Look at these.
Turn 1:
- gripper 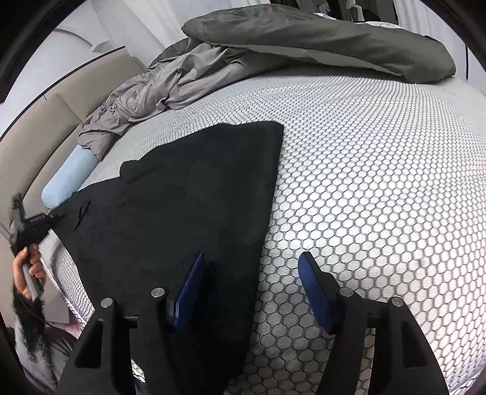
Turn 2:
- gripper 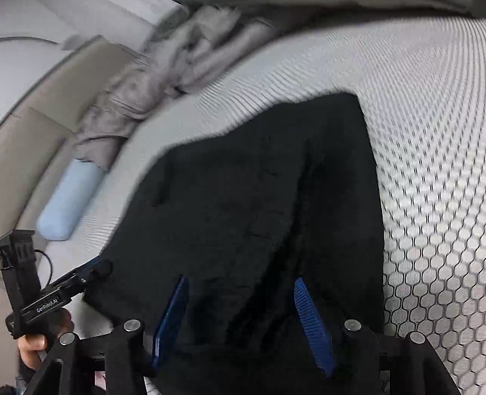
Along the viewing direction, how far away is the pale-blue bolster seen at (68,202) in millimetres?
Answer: 723 millimeters or so.
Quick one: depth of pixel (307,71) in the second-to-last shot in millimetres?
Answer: Close to 417 millimeters.
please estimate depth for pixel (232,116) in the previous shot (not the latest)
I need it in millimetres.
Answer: That's 367 millimeters.
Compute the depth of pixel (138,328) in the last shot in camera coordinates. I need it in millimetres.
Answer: About 68 millimeters from the camera.
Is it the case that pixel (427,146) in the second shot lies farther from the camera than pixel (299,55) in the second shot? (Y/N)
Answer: N
